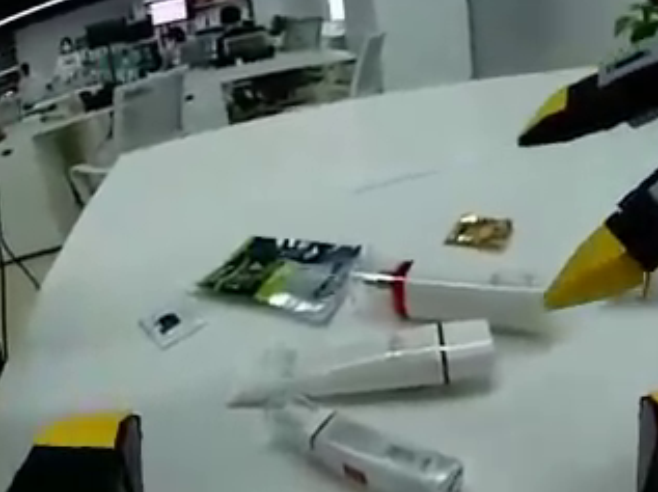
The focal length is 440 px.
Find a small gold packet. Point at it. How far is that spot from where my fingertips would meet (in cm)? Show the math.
Where the fingertips would meet: at (378, 374), depth ≈ 12.4 cm
Small gold packet: at (478, 231), depth ≈ 46.8 cm
Forward = object depth - fingertip depth = 46.8 - 12.4 = 34.4 cm
Right of the fingertips ≈ 10.1 cm
Down from the fingertips ≈ -2.2 cm
Straight-line distance = √(forward² + right² + down²) = √(34.4² + 10.1² + (-2.2)²) = 35.9 cm
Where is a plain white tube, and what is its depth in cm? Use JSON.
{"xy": [378, 366], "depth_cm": 28.0}
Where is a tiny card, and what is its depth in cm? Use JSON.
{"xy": [171, 322], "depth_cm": 37.1}
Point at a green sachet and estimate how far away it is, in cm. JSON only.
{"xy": [279, 272], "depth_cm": 42.5}
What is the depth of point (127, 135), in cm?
151.5
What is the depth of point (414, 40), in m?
2.991
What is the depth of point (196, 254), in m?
0.487
